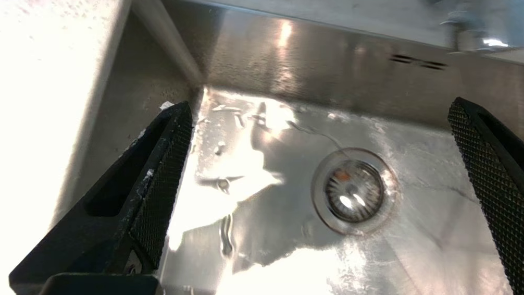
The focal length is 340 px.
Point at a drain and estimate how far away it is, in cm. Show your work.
Location: (353, 191)
Edges: (347, 233), (361, 149)
Span in the image = sqrt((361 - 347)**2 + (233 - 149)**2) = 85 px
Physical span ~ 12.2 cm
Distance from the camera = focal length * physical span / span in the image = 340 * 12.2 / 85 = 48.8 cm
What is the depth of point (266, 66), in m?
0.404
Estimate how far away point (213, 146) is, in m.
0.484
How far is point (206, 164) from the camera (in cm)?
47.8
